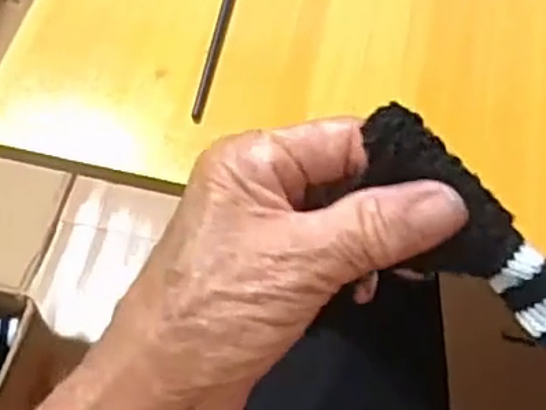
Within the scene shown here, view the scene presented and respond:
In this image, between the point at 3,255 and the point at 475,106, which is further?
the point at 3,255

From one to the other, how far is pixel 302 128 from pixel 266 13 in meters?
0.202

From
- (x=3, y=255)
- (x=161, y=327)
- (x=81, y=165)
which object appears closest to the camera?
(x=161, y=327)

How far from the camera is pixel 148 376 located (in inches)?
9.27

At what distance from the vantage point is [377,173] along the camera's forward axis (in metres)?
0.258

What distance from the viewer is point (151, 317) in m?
0.238

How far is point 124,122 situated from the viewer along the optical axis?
15.99 inches

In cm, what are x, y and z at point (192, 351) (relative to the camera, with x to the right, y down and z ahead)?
(-2.3, 4.2, 23.5)

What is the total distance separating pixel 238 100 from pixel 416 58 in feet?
0.335

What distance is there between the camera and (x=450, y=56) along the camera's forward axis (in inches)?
17.33

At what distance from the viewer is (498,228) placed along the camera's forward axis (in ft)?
0.818

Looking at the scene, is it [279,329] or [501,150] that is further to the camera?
[501,150]

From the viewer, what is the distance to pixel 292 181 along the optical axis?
10.42 inches

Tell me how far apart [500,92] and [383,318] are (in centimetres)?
13.4

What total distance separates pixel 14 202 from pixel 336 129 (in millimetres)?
485

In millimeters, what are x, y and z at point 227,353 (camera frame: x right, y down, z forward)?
(-14, 43, 236)

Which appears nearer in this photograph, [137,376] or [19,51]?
[137,376]

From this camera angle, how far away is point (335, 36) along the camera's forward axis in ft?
1.453

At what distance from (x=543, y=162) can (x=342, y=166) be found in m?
0.178

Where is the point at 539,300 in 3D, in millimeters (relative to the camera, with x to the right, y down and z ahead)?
(80, 28, 248)

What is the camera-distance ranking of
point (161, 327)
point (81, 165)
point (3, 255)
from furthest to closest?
point (3, 255)
point (81, 165)
point (161, 327)

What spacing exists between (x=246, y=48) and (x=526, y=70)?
5.96 inches

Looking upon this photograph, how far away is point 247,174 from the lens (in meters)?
0.255
